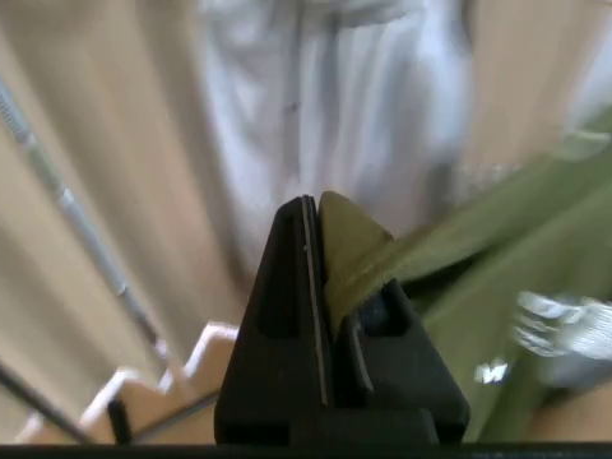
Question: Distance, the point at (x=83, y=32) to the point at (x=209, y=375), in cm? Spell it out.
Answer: eighty-nine centimetres

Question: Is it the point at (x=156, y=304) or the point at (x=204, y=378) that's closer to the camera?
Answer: the point at (x=156, y=304)

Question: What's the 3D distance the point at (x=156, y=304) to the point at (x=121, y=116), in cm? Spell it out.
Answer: forty-seven centimetres

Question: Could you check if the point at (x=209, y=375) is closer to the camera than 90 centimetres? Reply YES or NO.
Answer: NO

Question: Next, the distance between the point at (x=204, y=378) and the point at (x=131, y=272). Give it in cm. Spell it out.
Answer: forty-four centimetres

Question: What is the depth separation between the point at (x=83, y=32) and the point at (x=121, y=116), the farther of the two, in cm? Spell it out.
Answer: eleven centimetres

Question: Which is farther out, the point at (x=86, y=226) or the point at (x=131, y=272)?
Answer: the point at (x=131, y=272)

